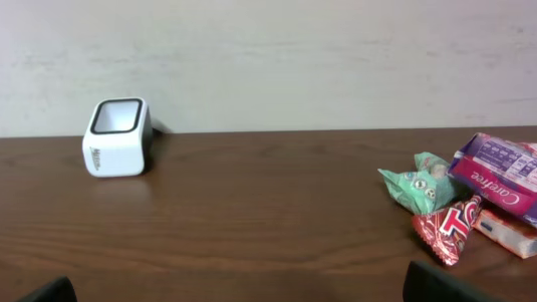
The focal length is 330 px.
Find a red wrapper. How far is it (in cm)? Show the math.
Location: (452, 230)
Endpoints: (445, 207), (460, 252)
Span in pixels = √((460 - 445)² + (252 - 207)²) = 47 px
Actual span ≈ 4.3 cm
Distance from the camera = focal length × actual span / span in pixels = 330 × 4.3 / 47 = 30.2 cm
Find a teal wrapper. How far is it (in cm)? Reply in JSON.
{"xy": [423, 181], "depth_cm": 37.2}
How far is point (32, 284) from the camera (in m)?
0.323
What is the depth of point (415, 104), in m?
0.566
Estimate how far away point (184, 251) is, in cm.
35.3
